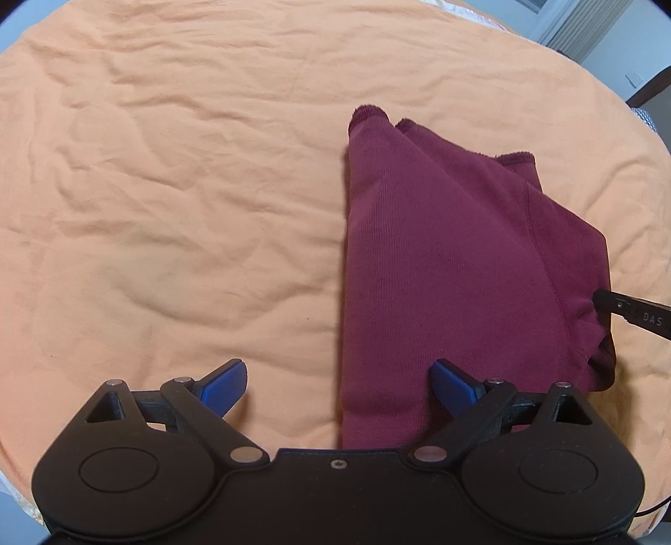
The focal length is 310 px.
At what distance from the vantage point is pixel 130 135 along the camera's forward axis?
22.3cm

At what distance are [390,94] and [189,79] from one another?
22.2 cm

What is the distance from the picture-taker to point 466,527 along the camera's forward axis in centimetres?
4.0

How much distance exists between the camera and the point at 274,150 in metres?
0.24

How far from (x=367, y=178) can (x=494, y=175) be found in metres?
0.11

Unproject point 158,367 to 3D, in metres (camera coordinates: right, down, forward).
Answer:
(-0.119, 0.051, 0.183)

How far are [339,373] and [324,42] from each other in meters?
0.38

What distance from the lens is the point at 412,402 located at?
0.489ft

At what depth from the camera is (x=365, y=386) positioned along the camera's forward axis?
15.7cm

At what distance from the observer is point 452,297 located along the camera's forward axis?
17.4 centimetres

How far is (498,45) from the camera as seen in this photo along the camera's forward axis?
40.1 cm

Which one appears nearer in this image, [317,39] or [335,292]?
[335,292]

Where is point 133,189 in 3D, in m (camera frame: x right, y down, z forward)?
(-0.168, -0.084, 0.211)

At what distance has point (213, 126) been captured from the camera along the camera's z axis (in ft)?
0.79

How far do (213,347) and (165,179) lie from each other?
0.472 feet

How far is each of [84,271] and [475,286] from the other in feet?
0.92

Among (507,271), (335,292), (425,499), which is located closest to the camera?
(425,499)

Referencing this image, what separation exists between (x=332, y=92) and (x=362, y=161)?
151 mm

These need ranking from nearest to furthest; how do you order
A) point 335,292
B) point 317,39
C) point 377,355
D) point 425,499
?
point 425,499 < point 377,355 < point 335,292 < point 317,39

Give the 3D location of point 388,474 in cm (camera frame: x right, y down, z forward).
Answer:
(1.1, 3.7, 5.6)

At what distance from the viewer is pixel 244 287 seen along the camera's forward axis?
21.2 centimetres

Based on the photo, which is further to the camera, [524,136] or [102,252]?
[524,136]

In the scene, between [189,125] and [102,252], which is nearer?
[102,252]
